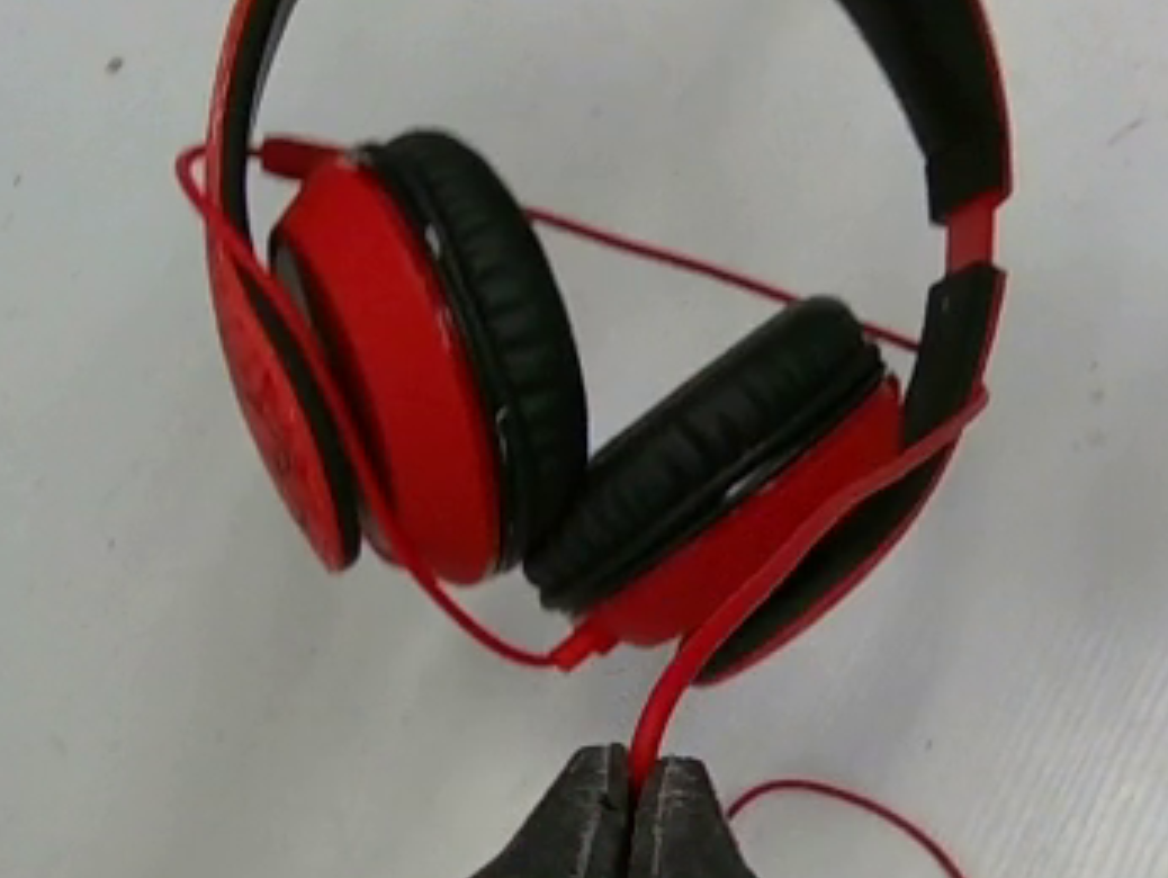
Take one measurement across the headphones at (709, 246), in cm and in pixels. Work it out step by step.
Real span ≈ 16.5 cm
Opposite edges: (207, 246), (994, 246)
Span in the image = 994 - 207 = 787 px
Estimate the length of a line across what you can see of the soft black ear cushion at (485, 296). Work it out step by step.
Real span ≈ 7.3 cm
Opposite edges: (430, 132), (560, 516)
Span in the image = √((560 - 430)² + (516 - 132)²) = 405 px
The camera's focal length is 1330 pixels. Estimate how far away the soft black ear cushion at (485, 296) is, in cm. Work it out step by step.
Distance = focal length · real span / span in the image = 1330 · 7.3 / 405 = 24.0 cm
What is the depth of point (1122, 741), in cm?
43.0
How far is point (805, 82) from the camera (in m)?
0.483
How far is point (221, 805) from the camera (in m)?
0.431
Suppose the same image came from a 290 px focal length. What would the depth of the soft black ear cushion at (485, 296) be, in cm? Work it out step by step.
Distance = focal length · real span / span in the image = 290 · 7.3 / 405 = 5.2 cm
